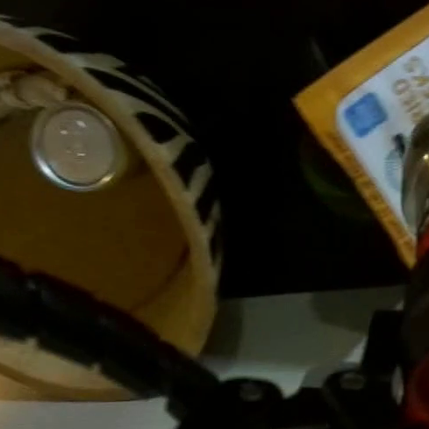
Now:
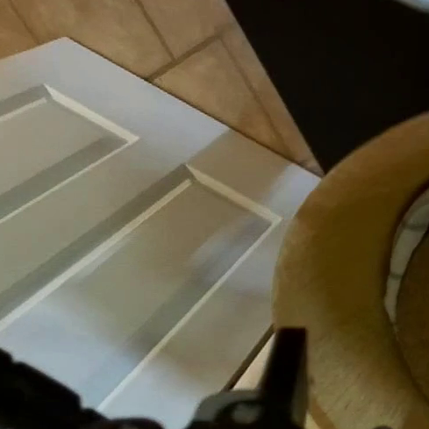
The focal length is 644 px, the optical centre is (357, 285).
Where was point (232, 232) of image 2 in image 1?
out of view
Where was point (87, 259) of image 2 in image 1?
out of view
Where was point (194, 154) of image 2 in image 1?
out of view
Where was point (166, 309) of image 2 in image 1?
out of view
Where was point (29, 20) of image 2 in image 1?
out of view
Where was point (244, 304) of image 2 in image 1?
out of view
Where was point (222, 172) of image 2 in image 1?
out of view
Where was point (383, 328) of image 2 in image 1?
out of view
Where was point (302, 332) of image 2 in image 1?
on the gripper
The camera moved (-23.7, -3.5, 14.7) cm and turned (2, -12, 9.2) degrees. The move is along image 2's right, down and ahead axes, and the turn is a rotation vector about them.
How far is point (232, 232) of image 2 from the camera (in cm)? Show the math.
In image 1: out of view, so can't triangulate
Estimated depth ≈ 105.7 cm
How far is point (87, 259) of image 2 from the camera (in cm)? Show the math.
In image 1: out of view, so can't triangulate
Estimated depth ≈ 92.0 cm
